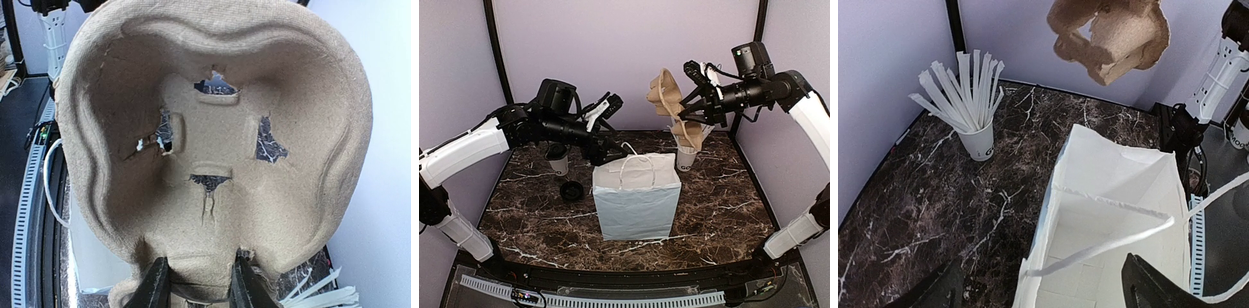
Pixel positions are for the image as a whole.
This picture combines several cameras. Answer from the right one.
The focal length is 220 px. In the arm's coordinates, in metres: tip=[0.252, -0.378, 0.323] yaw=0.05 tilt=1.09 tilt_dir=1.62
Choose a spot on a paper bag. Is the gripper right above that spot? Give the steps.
Paper bag: pixel (1114, 186)
Spot straight below the gripper: (1043, 296)
Error right in the picture: about 0.086 m
Error up in the picture: about 0.110 m
Picture right, in the arm's axes = (cos(yaw), sin(yaw)) = (cos(0.05), sin(0.05)) = (0.999, 0.050)
Picture up, in the arm's axes = (-sin(yaw), cos(yaw)) = (-0.050, 0.999)
Move = error right * picture right + error up * picture up = 0.086 * (0.999, 0.050) + 0.110 * (-0.050, 0.999) = (0.080, 0.114) m
Target = tip + move = (0.252, -0.378) + (0.080, 0.114) = (0.332, -0.264) m
Length of the move = sqrt(0.080^2 + 0.114^2) = 0.139 m
Lined up (within 0.02 m)? 0.139 >= 0.02, so no
